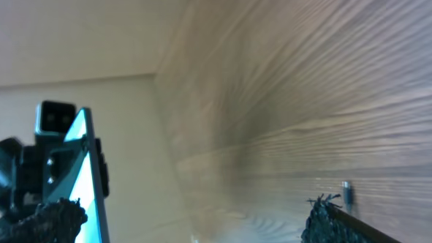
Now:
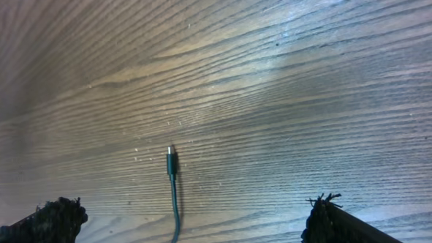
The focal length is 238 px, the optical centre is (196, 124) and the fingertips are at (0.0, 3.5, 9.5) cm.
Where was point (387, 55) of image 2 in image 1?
out of view
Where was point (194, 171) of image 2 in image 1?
[370, 205]
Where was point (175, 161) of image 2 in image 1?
[351, 194]
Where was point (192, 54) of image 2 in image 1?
[364, 113]
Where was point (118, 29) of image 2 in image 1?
[303, 94]
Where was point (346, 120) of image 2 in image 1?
out of view
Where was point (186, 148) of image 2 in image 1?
[361, 185]
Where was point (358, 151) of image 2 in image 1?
out of view
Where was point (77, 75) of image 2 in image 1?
[275, 122]
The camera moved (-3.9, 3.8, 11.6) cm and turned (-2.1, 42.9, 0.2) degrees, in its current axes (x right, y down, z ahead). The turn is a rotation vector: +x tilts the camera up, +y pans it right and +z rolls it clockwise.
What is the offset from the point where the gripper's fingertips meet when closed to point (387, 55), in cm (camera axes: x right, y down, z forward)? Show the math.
Same point in image 1: out of view, so can't triangulate
Depth ≈ 15.7 cm
Right of the camera = (x − centre x) × depth / focal length = (387 − 196) × 15.7 / 238 = 12.6 cm
Down from the camera = (y − centre y) × depth / focal length = (55 − 124) × 15.7 / 238 = -4.6 cm
Offset = (right, down, depth) − fingertips = (12.6, -4.6, 15.7) − (0.0, 3.5, 9.5) = (12.6, -8.1, 6.2) cm
If I closed now, would that point be between the fingertips? no
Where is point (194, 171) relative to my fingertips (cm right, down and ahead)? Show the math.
Same point in image 1: (370, 205)
Lens distortion: small
With the camera's turn undone = (370, 205) rotated by (2.1, -42.9, -0.2) degrees = (168, 181)
Parallax in x = 168 − 194 = -26 px
Pixels from centre = 168 − 196 = -28 px
Depth = (focal length × move right − pixels from centre × move ahead) / parallax = (238 × (-3.9) − (-28) × 11.6) / (-26) = (-928.2 − (-324.8)) / (-26) = -603.4 / (-26) = 23.2 cm
Right of the camera = (x − centre x) × depth / focal length = (194 − 196) × 23.2 / 238 = -0.2 cm
Down from the camera = (y − centre y) × depth / focal length = (171 − 124) × 23.2 / 238 = 4.6 cm
Offset = (right, down, depth) − fingertips = (-0.2, 4.6, 23.2) − (0.0, 3.5, 9.5) = (-0.2, 1.1, 13.7) cm
If I closed now, would that point be between the fingertips? no
